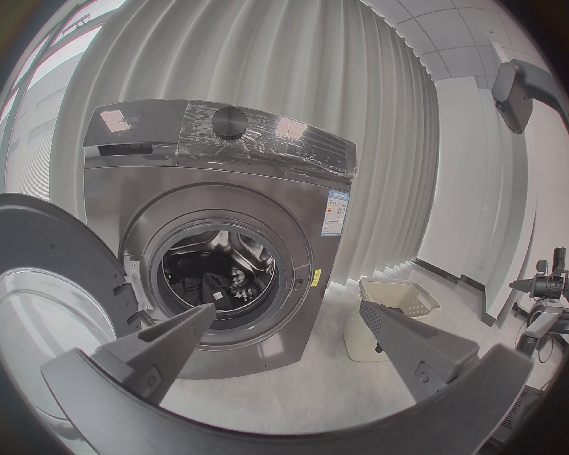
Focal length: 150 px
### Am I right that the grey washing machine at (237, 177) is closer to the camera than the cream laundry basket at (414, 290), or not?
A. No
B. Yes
B. Yes

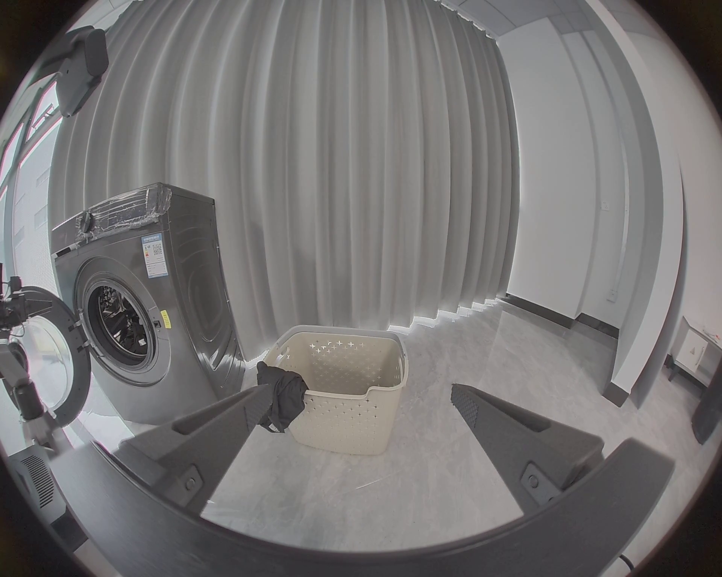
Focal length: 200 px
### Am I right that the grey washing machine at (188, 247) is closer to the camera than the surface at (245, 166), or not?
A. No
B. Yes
B. Yes

